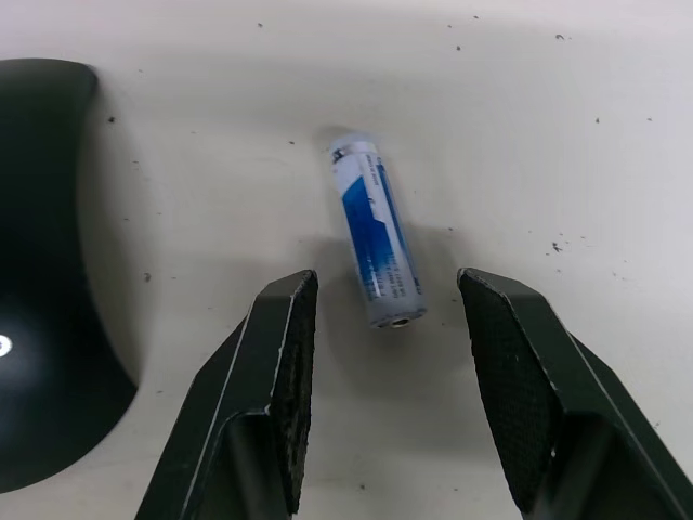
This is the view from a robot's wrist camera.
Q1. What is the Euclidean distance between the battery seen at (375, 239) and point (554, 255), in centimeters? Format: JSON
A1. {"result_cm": 4.9}

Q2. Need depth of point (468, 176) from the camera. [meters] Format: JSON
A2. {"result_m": 0.117}

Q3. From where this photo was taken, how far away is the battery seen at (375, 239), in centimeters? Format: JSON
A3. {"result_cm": 10.4}

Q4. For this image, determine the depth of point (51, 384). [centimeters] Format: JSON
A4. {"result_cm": 8.3}

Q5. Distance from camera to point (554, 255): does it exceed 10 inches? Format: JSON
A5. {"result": false}

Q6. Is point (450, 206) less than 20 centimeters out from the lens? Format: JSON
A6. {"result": true}

